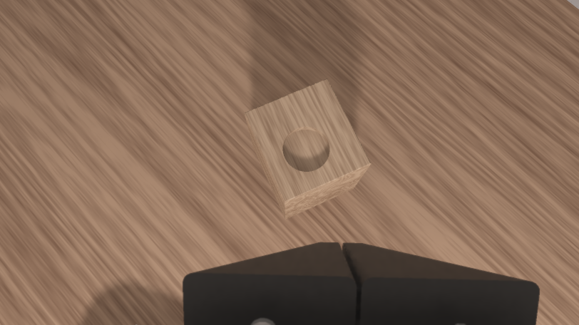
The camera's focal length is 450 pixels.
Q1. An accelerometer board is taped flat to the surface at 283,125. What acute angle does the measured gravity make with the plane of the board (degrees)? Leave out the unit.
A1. 90

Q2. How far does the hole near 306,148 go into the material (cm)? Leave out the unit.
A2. 0.6

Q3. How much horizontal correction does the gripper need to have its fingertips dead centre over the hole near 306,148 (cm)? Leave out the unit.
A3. 7.6

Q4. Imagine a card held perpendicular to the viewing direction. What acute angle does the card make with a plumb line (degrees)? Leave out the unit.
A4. 75

